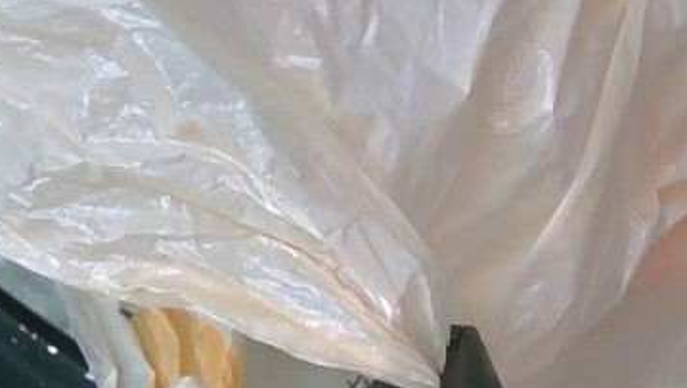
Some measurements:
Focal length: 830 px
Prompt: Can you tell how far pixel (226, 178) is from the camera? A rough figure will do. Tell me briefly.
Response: Along the camera's viewing axis, pixel (226, 178) is 13 cm out.

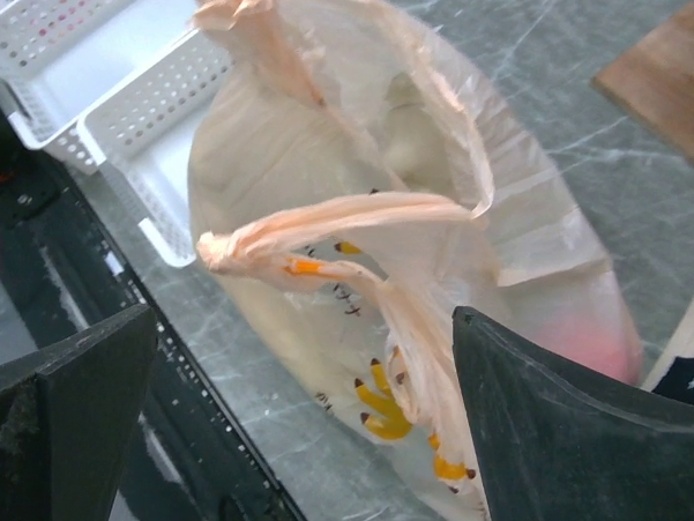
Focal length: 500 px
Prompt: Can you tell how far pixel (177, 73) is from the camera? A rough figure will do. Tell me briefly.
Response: Along the camera's viewing axis, pixel (177, 73) is 51 cm out.

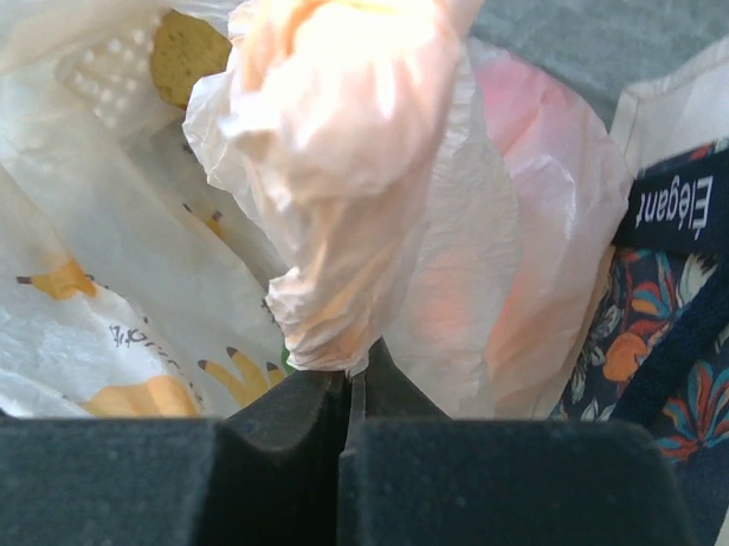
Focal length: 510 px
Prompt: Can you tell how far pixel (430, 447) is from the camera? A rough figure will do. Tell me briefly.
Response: Along the camera's viewing axis, pixel (430, 447) is 3 cm out.

